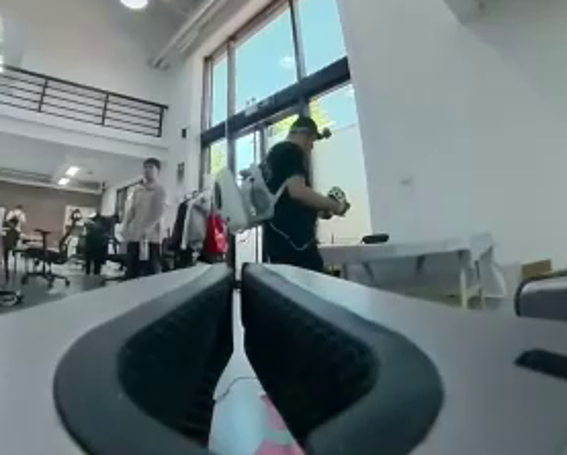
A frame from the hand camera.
Camera distance of the surface at [412, 230]? I need it in cm. Format: JSON
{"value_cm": 255}
What's farther from the viewpoint: the surface at [488, 15] or the surface at [277, 128]? Format: JSON
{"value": "surface at [277, 128]"}
Determine the distance from the surface at [66, 146] to the surface at [428, 142]. I need it in cm. Format: JSON
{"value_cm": 562}
